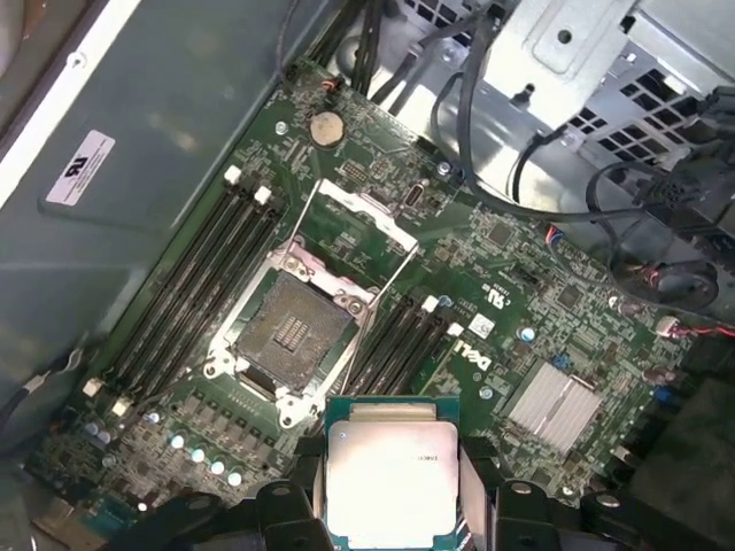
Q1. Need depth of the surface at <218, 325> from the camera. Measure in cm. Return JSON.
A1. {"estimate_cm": 27.9}

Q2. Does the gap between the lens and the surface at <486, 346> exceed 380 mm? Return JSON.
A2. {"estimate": false}

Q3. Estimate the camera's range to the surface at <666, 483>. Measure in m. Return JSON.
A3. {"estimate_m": 0.242}

